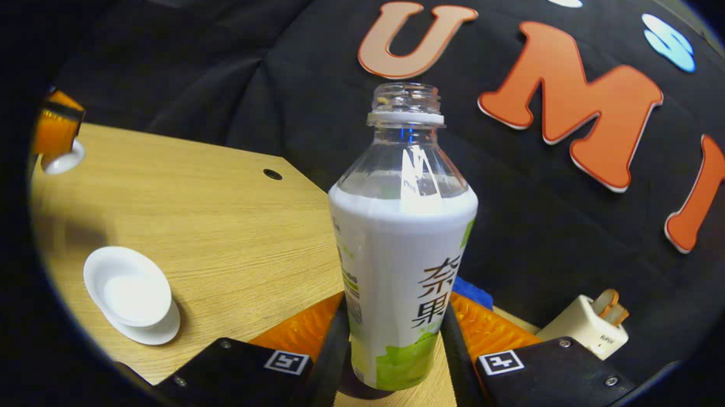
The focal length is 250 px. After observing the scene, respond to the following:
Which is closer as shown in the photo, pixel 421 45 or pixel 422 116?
pixel 422 116

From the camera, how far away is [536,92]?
13.91 inches

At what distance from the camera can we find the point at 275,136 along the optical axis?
0.795 metres

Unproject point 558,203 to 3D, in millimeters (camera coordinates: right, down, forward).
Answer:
(360, 8, 356)

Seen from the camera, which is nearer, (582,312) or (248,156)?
(582,312)

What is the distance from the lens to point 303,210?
0.546 metres

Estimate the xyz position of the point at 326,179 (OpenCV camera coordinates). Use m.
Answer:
(-0.099, -0.075, 0.682)

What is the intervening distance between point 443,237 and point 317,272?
0.321 metres

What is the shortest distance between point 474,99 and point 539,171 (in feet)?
0.711

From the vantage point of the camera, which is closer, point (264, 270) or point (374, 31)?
point (264, 270)

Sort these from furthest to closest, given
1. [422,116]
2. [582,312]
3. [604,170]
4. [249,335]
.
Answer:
1. [604,170]
2. [582,312]
3. [249,335]
4. [422,116]

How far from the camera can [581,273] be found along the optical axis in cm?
33.0

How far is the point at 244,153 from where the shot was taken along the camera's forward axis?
0.689m

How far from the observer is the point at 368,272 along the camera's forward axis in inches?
3.34

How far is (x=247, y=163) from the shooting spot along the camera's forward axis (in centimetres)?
62.9

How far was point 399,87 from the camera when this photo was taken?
0.248 ft

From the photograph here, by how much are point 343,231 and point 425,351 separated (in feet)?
0.295

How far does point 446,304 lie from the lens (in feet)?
0.325

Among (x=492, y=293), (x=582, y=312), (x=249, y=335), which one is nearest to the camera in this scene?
(x=249, y=335)

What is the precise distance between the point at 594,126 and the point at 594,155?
0.065 m

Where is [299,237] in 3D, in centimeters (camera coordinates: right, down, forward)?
(-11.5, 6.9, 43.6)

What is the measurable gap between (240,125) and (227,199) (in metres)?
0.569

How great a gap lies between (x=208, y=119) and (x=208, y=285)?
76.0 centimetres
